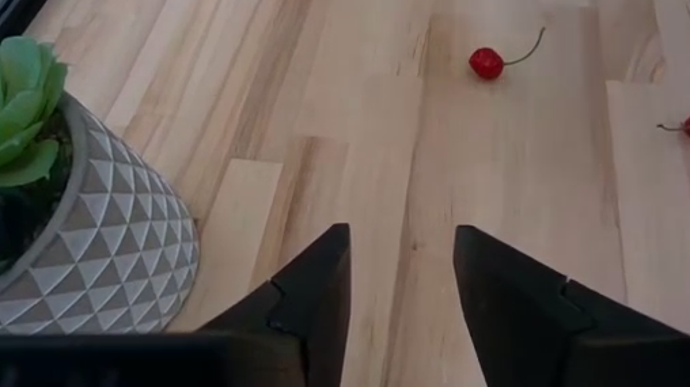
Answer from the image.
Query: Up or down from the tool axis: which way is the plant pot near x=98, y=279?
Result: down
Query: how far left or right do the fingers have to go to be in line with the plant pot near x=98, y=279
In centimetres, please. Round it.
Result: 13 cm to the left
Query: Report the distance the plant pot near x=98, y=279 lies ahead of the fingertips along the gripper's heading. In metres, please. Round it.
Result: 0.08 m
